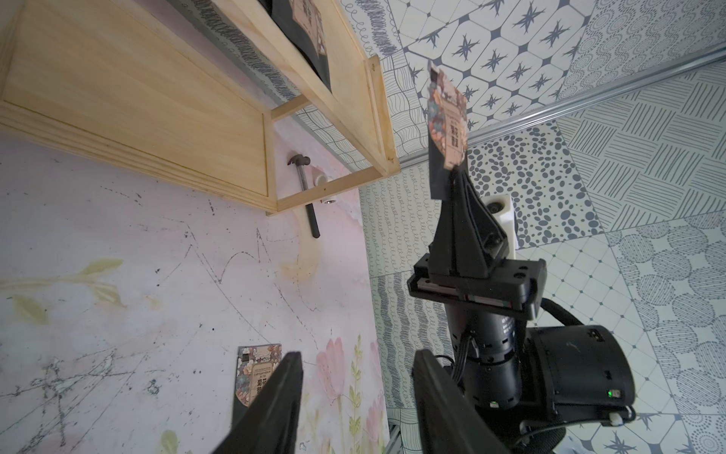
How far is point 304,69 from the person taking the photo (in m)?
0.177

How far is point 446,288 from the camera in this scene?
21.0 centimetres

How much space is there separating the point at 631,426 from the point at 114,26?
40.72 inches

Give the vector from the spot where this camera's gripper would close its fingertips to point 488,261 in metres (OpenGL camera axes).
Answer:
(0.096, 0.023, -0.093)

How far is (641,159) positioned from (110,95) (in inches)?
39.20

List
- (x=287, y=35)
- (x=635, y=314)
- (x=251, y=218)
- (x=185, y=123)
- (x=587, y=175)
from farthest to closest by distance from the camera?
(x=587, y=175) > (x=635, y=314) > (x=251, y=218) > (x=185, y=123) > (x=287, y=35)

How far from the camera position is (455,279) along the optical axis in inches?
7.72

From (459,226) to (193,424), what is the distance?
0.314m

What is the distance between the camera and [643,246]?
58.0 cm

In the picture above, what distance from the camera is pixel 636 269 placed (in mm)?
576

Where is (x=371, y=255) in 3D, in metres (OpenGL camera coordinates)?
(0.045, -0.110, -0.871)

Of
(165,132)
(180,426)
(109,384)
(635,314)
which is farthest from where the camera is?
(635,314)

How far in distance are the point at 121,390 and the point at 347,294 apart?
439mm

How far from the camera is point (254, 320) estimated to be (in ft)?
1.159

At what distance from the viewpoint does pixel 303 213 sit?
522 mm

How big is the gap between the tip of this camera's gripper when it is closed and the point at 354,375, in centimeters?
54.0

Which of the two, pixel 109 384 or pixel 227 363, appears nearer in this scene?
pixel 109 384

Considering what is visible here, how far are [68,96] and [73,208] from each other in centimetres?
8.6

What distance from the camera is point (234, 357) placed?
12.33 inches

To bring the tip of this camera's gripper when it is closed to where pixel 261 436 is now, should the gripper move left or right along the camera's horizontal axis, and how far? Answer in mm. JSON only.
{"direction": "left", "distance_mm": 23}

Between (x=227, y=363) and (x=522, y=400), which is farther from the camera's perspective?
(x=227, y=363)

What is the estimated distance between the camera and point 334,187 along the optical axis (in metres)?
0.373

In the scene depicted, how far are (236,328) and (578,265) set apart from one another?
2.489 feet

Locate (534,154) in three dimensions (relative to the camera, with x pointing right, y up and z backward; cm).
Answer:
(50.2, 17.8, -72.5)

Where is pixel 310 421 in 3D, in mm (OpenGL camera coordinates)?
(-76, -301, -409)

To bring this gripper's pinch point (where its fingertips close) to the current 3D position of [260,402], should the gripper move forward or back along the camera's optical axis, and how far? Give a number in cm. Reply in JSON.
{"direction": "back", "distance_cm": 2.6}

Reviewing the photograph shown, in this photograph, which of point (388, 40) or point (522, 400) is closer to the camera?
point (522, 400)
